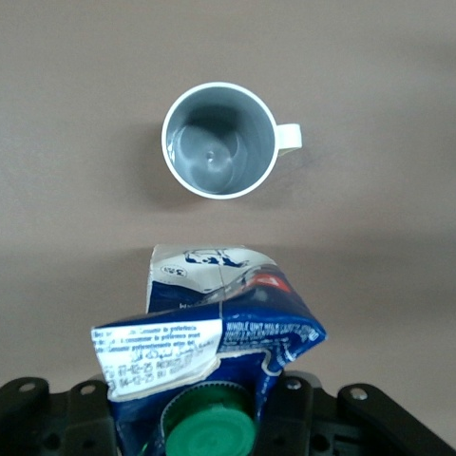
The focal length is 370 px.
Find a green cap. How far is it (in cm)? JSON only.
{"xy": [207, 422], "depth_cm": 10.4}
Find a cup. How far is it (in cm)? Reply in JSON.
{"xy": [224, 140], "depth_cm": 34.0}
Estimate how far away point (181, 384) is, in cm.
10.5
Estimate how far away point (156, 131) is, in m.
0.339
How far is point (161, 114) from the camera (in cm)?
33.8
